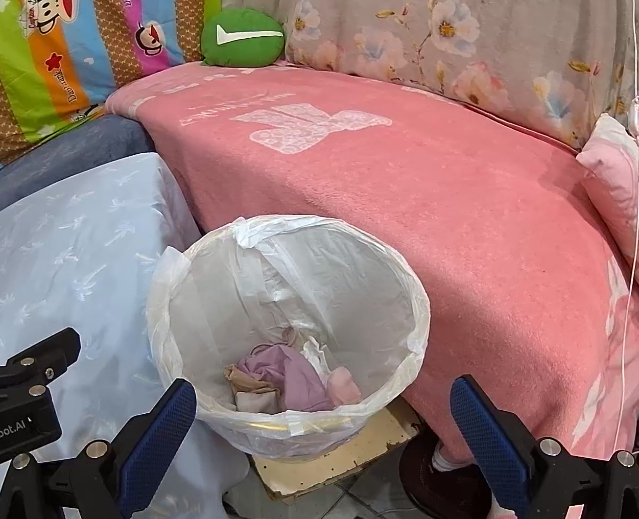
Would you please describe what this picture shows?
A two-fingered black gripper is held near a bin with a white plastic liner and some crumpled cloth inside, in front of seating draped with pink, blue and floral covers.
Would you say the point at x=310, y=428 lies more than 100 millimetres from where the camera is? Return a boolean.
true
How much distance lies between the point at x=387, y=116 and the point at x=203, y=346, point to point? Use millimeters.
544
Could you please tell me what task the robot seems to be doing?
It seems to be handling pieces of cloth, perhaps putting them into or taking them out of the lined bin.
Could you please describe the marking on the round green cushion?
It has a white swoosh-like mark on it.
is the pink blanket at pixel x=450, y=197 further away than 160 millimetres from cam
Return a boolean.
true
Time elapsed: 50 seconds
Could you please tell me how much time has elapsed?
The time elapsed is 50 seconds.
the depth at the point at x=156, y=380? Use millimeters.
220
